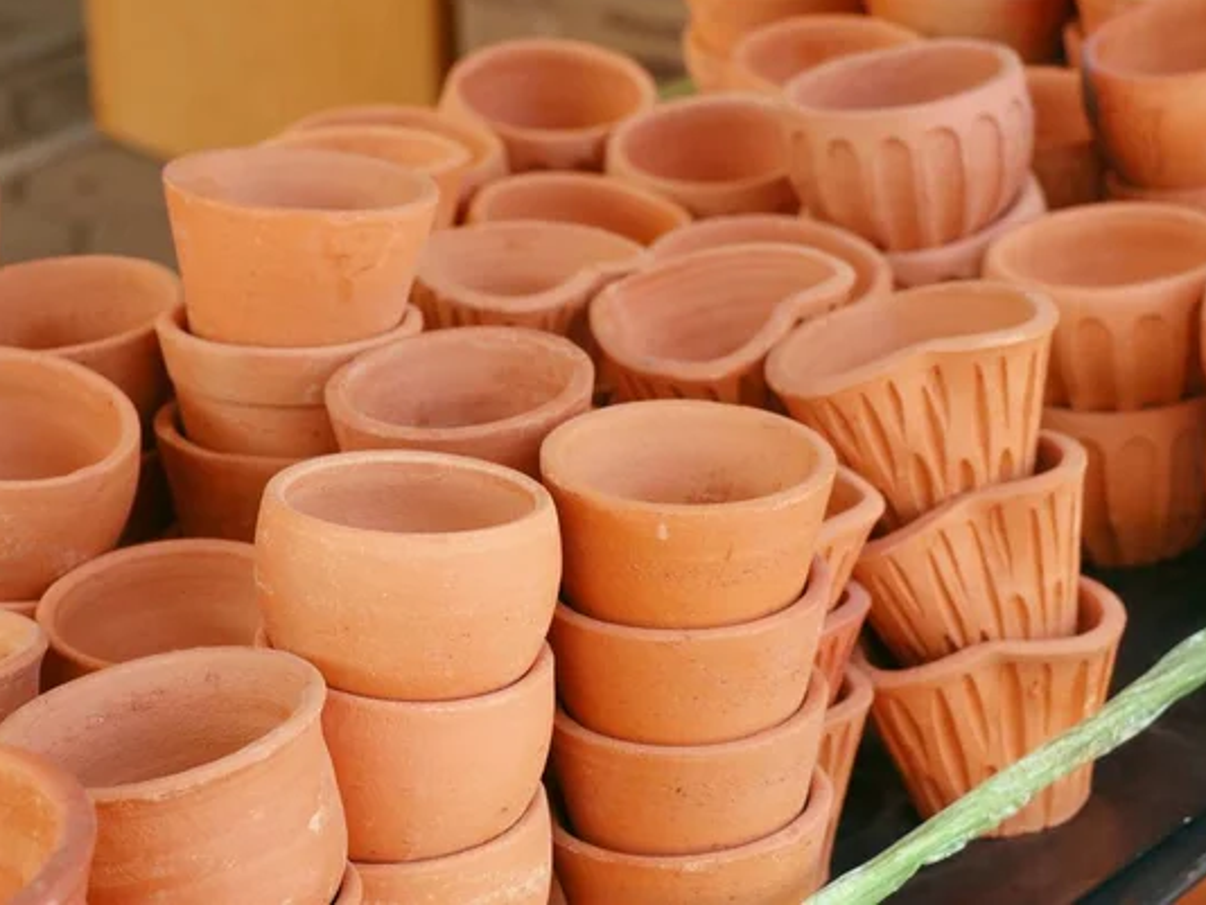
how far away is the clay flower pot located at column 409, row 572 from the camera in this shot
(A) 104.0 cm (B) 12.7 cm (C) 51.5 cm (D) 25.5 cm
A
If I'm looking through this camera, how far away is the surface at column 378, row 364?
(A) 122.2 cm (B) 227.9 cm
A
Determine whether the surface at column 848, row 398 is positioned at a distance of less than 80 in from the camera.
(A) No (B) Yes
B
